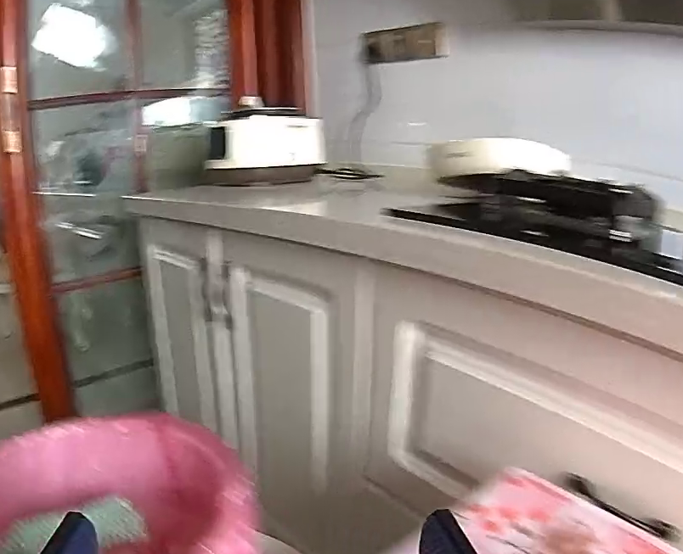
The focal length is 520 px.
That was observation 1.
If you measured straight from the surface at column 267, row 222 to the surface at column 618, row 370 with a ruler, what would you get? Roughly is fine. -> 51 cm.
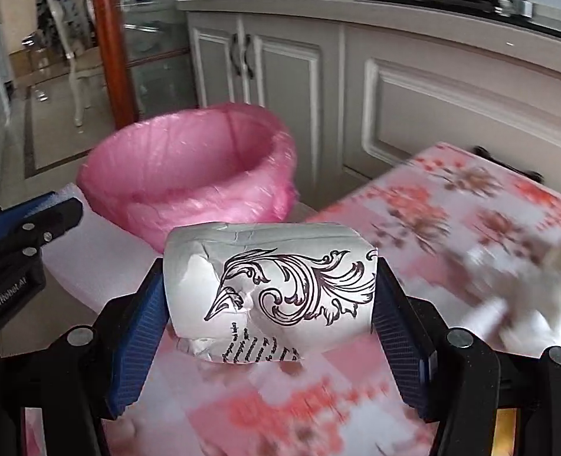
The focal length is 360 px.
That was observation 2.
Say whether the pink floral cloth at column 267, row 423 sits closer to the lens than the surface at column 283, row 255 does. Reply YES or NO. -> NO.
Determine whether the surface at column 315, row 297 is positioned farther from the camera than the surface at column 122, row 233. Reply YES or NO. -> NO.
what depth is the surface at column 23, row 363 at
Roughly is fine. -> 7 cm.
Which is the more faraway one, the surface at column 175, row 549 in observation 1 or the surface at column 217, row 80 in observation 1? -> The surface at column 217, row 80 in observation 1.
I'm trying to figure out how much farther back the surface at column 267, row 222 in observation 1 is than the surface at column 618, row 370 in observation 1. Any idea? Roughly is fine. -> 34 cm.
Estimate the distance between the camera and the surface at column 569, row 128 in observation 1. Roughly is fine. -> 96 cm.
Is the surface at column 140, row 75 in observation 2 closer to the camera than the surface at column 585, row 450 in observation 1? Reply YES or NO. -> NO.
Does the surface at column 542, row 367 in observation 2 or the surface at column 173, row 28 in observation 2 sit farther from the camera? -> The surface at column 173, row 28 in observation 2.
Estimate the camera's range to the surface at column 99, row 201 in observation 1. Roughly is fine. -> 129 cm.
